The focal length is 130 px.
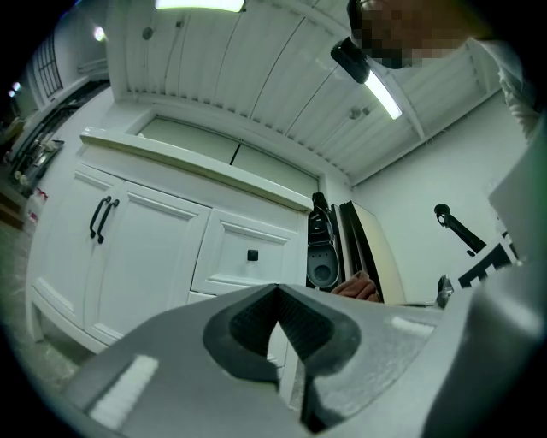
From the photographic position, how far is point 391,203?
203.8cm

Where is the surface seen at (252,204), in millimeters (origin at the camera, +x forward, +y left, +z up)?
(422, 75, 51)

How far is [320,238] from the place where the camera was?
1.373 metres

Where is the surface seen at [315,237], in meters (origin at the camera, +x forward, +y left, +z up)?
(1.386, -0.454, -0.193)

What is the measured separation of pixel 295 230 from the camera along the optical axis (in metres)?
0.468

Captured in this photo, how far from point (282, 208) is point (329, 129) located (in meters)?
2.357

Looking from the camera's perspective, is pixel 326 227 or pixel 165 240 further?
pixel 326 227

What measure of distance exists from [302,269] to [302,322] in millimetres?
379

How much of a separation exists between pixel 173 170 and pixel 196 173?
0.238ft

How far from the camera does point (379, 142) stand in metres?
1.849

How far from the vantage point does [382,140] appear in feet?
5.893

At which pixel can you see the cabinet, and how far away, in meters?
[170, 248], 0.271 meters

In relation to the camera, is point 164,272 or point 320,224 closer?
point 164,272

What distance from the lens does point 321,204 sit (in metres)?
1.593

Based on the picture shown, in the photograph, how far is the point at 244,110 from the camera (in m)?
1.858

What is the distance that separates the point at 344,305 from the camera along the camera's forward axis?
0.210 feet

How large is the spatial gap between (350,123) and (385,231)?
6.850ft
